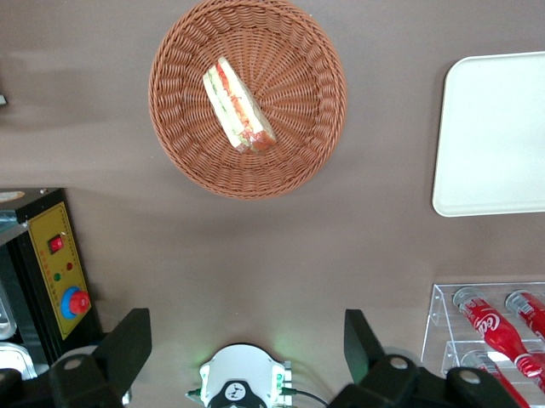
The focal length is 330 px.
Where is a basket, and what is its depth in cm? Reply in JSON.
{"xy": [298, 127], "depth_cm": 53.7}
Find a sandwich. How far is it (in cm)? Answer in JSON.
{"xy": [239, 106], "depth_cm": 44.4}
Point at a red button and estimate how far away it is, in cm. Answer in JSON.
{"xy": [78, 301], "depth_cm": 61.9}
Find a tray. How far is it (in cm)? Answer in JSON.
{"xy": [494, 135], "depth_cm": 55.0}
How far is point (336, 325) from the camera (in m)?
0.698
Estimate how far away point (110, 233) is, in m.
0.627
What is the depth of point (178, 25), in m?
0.450
